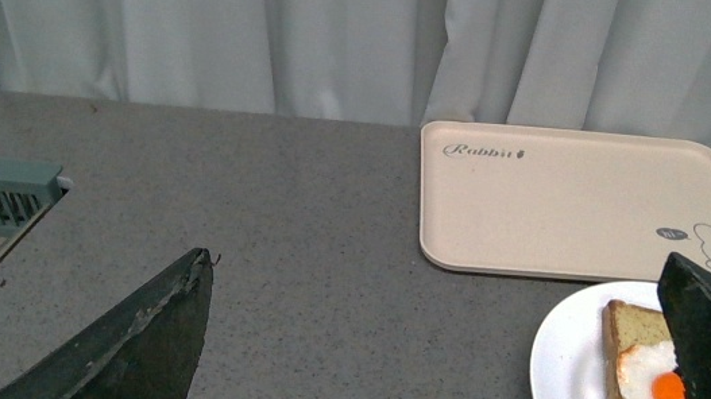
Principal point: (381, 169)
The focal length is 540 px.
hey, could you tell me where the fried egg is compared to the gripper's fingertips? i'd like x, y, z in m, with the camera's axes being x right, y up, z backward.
(0.173, -0.123, -0.259)
